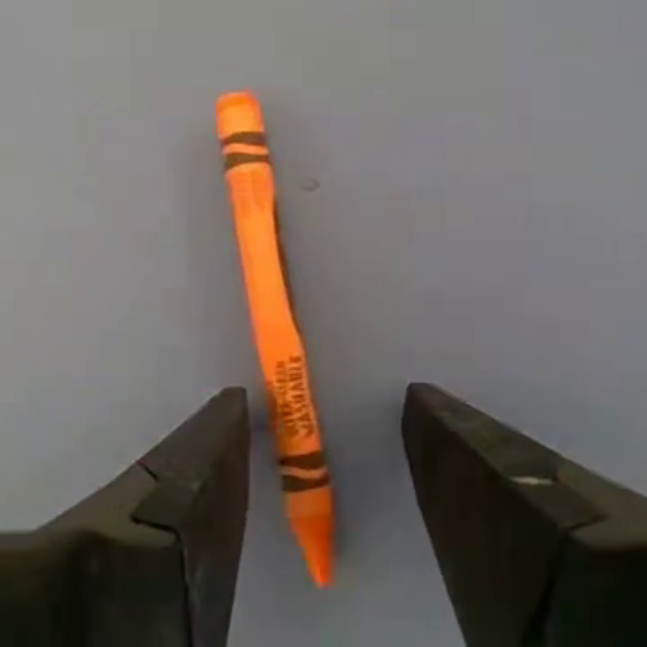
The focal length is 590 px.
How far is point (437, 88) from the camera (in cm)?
11.6
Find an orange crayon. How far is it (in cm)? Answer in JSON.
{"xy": [306, 487], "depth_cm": 10.3}
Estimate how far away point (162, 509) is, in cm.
6.3
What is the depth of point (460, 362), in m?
0.111
